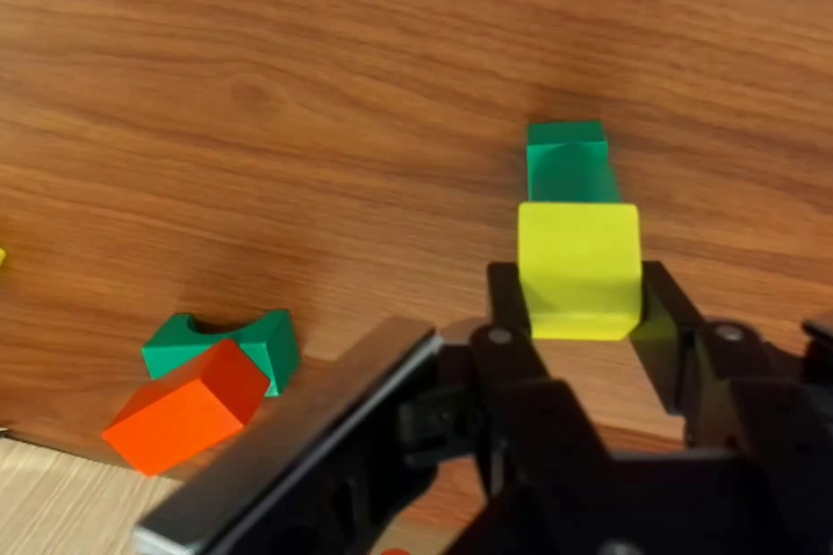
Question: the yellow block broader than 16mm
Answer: yes

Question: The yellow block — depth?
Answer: 161mm

